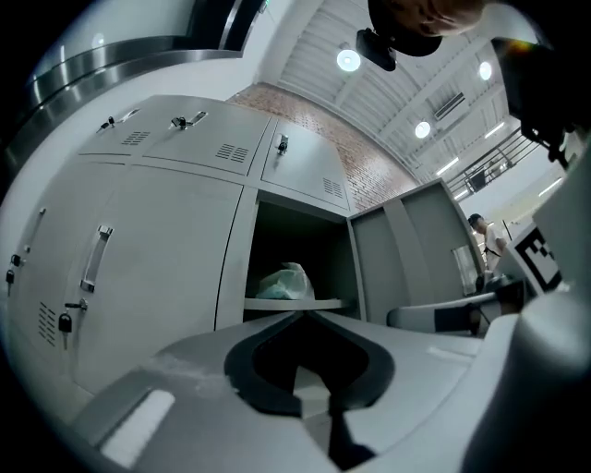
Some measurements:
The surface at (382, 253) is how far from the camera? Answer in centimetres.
28 cm
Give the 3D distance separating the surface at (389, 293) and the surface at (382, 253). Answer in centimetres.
9 cm
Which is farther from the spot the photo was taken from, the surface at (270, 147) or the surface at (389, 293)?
The surface at (270, 147)
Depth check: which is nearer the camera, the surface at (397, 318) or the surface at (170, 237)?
The surface at (397, 318)
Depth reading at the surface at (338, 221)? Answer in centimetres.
36 cm
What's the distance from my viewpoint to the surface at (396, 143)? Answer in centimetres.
328 cm
